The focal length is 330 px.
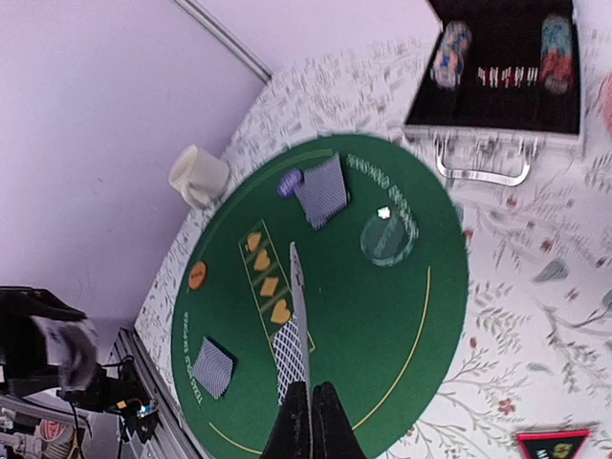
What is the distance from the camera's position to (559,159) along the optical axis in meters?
0.245

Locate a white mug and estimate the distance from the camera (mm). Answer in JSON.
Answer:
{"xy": [199, 175], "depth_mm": 582}

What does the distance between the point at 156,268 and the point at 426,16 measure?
754 millimetres

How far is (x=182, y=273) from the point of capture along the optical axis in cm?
58.4

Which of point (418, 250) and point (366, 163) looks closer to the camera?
point (418, 250)

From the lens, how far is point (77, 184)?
1.839 ft

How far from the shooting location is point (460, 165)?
314mm

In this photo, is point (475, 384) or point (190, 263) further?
point (190, 263)

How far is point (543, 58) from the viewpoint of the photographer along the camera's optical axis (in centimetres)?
25.7

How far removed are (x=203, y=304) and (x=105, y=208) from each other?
339mm

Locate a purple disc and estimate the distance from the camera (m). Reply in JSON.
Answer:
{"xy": [289, 182], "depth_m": 0.483}

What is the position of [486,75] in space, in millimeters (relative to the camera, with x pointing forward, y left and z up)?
(320, -213, 182)

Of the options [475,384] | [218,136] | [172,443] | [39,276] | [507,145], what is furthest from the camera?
[218,136]

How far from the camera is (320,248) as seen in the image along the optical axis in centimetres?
39.0

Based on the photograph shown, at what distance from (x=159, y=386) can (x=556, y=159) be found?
2.117 feet

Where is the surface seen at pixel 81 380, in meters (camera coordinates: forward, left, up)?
(0.212, 0.194, -0.131)

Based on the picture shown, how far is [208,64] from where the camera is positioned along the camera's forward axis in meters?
0.693

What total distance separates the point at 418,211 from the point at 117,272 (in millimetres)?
650

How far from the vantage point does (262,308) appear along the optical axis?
0.406 metres
